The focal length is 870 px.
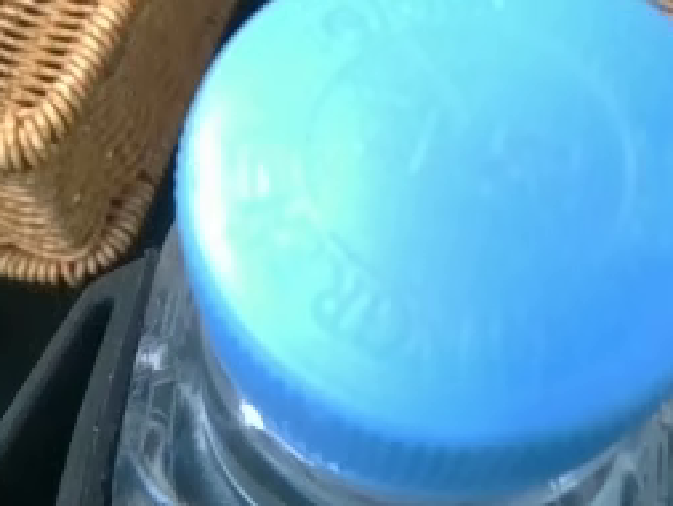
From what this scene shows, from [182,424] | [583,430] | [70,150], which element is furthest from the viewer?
[70,150]

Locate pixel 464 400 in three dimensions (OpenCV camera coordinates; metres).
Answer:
(0.009, 0.011, 0.064)

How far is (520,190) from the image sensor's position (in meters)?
0.071

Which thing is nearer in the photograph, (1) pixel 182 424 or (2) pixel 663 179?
(2) pixel 663 179

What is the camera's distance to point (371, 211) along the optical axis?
0.229 ft

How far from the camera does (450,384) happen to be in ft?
0.212

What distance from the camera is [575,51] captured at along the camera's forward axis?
0.077 metres

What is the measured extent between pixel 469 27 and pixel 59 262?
0.184m

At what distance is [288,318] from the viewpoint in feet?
0.218

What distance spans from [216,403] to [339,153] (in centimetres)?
3.4

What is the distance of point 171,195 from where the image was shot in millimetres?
260

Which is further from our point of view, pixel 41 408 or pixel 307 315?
pixel 41 408

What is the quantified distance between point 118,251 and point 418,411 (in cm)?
19.4

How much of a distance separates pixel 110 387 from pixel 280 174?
0.045m

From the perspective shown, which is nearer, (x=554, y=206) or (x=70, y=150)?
(x=554, y=206)

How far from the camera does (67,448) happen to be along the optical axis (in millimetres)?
103

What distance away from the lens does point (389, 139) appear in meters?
0.073

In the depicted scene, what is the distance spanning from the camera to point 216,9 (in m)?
0.271

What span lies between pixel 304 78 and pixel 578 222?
26 millimetres

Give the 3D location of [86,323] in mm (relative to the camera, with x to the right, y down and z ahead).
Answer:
(-33, 9, 114)

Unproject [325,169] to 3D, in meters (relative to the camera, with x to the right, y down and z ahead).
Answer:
(-0.001, -0.007, 0.071)

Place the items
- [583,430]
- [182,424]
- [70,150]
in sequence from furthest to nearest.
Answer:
1. [70,150]
2. [182,424]
3. [583,430]
